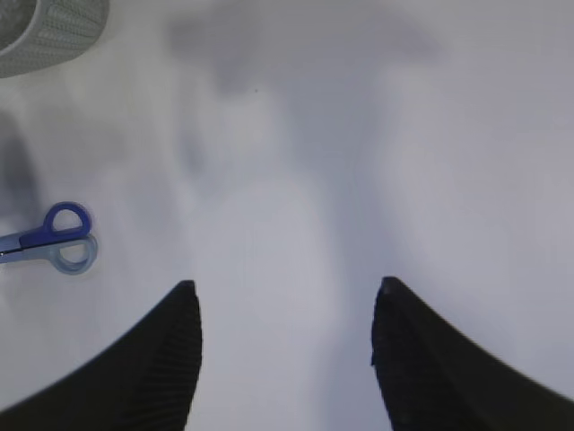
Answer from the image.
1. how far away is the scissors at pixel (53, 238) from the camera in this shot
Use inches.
around 12.7 inches
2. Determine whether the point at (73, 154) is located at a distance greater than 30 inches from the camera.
no
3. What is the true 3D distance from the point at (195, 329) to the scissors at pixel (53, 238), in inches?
around 10.1 inches
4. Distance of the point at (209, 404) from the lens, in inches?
around 13.3 inches
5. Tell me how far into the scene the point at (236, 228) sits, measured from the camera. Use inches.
around 12.5 inches
